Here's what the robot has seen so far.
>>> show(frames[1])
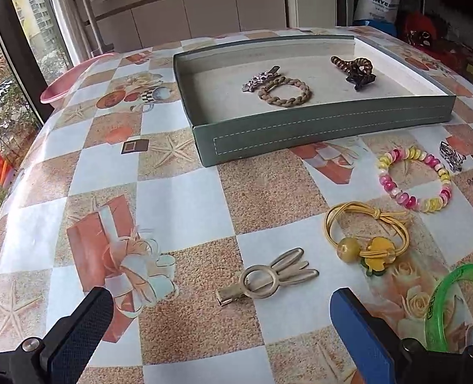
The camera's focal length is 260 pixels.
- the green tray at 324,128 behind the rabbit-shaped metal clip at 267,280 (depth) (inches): 2.6
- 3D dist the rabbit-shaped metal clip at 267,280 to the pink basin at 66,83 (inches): 51.3
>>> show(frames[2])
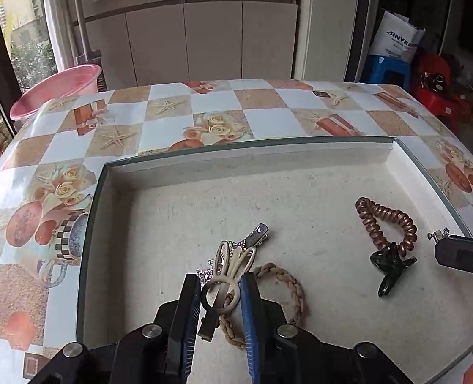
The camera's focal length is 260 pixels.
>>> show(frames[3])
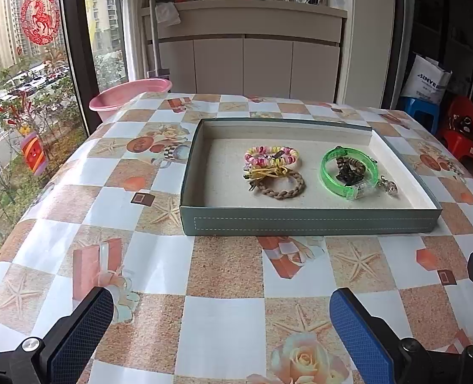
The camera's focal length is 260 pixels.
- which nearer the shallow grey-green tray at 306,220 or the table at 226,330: table
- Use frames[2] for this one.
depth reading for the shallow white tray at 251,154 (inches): 8.8
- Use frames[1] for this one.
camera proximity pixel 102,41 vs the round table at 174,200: round table at 174,200
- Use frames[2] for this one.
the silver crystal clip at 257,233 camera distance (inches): 7.1
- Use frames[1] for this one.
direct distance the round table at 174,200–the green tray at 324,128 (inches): 5.0
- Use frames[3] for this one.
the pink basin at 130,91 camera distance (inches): 47.5
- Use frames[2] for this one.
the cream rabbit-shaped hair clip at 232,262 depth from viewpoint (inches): 6.4
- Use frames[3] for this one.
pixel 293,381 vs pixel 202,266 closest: pixel 293,381
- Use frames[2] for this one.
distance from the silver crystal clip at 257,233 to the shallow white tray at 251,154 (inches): 2.9
